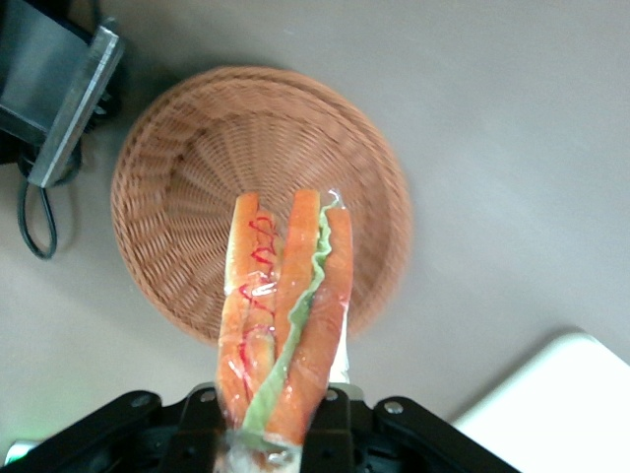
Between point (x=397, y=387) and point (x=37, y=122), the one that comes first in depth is point (x=37, y=122).
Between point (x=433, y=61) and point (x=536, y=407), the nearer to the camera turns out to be point (x=433, y=61).
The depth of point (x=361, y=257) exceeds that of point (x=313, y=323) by 278 mm.
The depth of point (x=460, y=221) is 406 mm.
